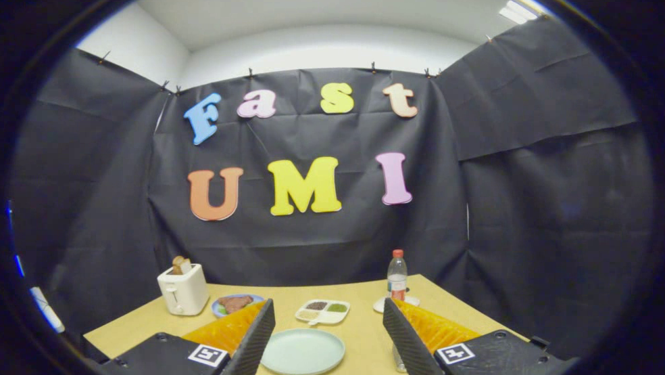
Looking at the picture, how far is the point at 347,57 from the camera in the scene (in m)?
1.208

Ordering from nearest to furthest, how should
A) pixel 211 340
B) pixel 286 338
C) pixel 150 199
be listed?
pixel 211 340 < pixel 286 338 < pixel 150 199

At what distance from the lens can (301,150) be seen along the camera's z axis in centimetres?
109.8

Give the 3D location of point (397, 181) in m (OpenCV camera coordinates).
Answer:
(0.343, -0.043, 1.117)

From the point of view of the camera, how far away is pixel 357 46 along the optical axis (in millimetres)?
1232

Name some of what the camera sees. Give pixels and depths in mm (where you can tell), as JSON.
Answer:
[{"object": "white coaster", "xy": [380, 305]}, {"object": "white divided dish", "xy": [322, 312], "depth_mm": 583}, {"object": "water bottle", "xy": [397, 275]}, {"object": "white toaster", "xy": [182, 288], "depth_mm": 469}, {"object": "pale green plate", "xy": [303, 352], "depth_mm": 363}]

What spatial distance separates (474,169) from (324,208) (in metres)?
0.846

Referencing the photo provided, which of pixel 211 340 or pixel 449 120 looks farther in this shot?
pixel 449 120

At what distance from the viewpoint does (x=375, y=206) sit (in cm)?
108.4

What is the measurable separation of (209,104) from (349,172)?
95.6 cm

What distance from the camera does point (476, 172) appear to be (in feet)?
3.218

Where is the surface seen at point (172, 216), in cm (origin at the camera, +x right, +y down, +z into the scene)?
(-83.1, 14.9, 89.5)

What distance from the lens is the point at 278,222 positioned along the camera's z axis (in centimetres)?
103.5

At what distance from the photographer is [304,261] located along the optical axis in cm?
100.4

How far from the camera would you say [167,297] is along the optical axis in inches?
17.22

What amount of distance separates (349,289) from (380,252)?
325 mm

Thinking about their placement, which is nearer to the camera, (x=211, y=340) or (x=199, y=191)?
(x=211, y=340)

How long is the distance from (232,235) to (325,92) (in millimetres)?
1030
